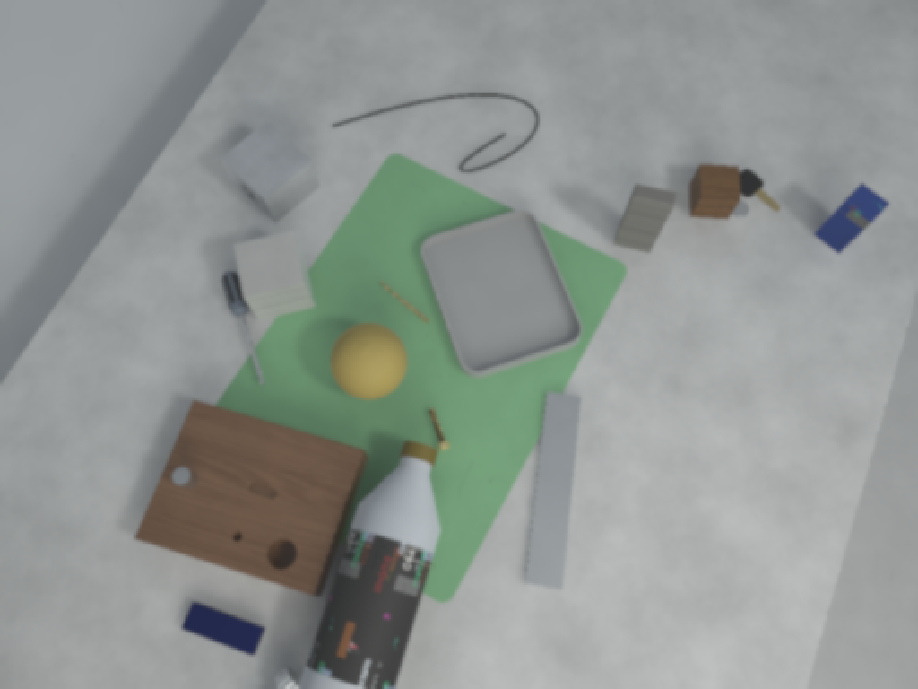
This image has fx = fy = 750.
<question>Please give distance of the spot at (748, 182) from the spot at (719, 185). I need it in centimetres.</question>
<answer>6</answer>
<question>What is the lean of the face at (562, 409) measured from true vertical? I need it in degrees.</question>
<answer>90</answer>
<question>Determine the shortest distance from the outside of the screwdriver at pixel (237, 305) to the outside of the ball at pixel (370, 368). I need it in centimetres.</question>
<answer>7</answer>
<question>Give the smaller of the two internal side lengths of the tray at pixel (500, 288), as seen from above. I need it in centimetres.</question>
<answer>11</answer>
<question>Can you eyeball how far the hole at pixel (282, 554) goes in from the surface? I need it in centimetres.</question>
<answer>2</answer>
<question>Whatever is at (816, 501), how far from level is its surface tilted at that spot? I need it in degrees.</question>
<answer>0</answer>
